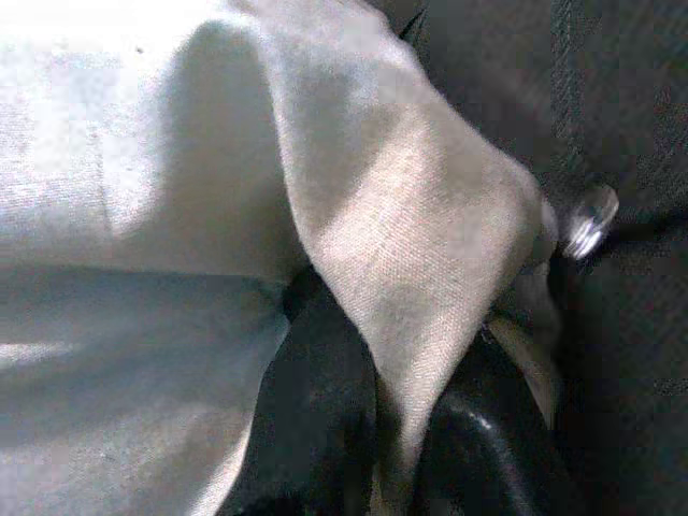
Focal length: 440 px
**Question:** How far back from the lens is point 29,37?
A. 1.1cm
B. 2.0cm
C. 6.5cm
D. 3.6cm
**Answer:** C

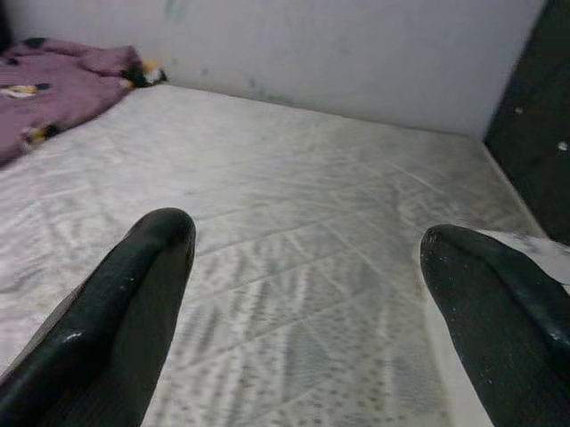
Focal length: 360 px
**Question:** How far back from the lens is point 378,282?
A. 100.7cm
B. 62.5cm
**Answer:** B

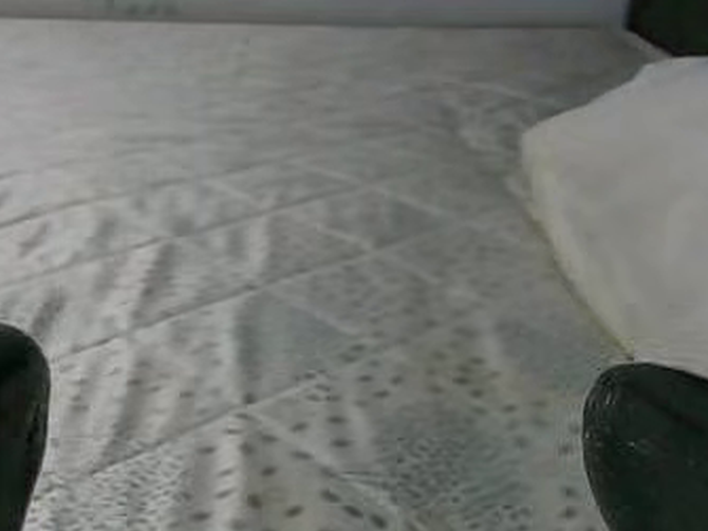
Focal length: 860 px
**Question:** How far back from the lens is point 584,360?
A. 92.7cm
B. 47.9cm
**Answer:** B

